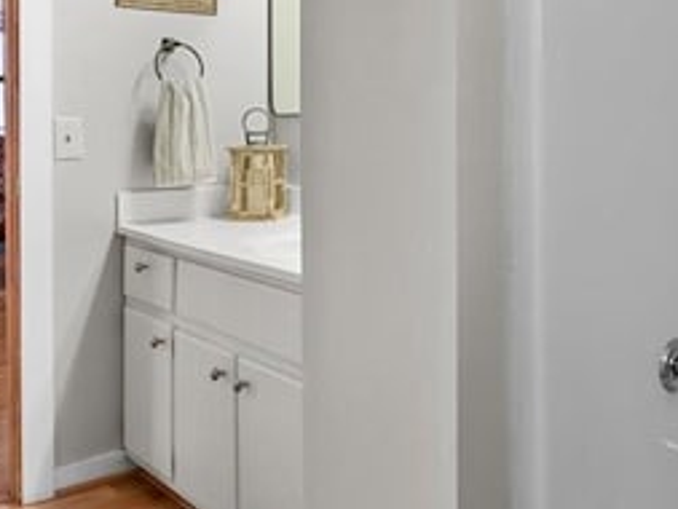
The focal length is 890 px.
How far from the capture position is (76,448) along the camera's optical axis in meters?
2.92

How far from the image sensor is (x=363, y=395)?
1.14 m

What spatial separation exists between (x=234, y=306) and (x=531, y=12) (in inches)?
57.3

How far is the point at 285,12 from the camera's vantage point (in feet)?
9.95

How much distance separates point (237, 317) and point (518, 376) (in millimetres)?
1340

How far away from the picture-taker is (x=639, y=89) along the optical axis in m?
1.06

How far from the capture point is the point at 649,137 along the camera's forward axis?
109 centimetres

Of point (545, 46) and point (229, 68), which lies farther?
point (229, 68)

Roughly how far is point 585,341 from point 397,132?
325 millimetres

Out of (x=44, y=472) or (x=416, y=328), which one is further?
(x=44, y=472)

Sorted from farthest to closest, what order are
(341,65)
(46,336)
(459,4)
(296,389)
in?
(46,336) > (296,389) > (341,65) > (459,4)

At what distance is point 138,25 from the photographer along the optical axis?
2869 millimetres

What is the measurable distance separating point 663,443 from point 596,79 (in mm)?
476

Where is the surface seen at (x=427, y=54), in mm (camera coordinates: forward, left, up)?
(979, -100, 225)

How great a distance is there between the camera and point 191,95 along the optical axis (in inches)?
113

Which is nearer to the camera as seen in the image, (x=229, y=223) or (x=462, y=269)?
(x=462, y=269)

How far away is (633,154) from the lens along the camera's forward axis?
107 centimetres

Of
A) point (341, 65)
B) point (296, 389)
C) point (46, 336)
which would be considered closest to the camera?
point (341, 65)

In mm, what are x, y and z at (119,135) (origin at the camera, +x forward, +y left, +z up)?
(2881, 677, 384)

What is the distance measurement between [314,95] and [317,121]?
0.04 meters

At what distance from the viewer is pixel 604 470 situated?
1.05 m

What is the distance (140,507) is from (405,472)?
188 cm

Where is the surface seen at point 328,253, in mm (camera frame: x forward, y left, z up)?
(1184, 10, 5)
